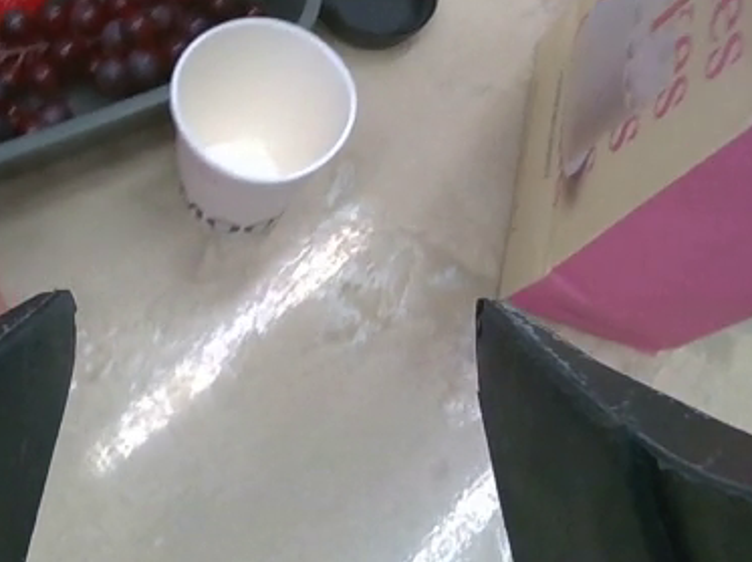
how far in front of the tool tip is the lidless white cup at 265,93, along the approach
(Unit: cm) Number only.
=> 21.5
What's the range from the camera to the bag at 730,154? (Unit: cm) Number only.
=> 29.9
Exercise: find the lateral displacement from the fingertips to the bag. (Unit: cm) Number only. Use signs: + is right.
=> 16.8
How far sideways must you move the gripper to be aligned with the lidless white cup at 265,93? (Unit: cm) Number only. Use signs: + is right.
=> -1.5
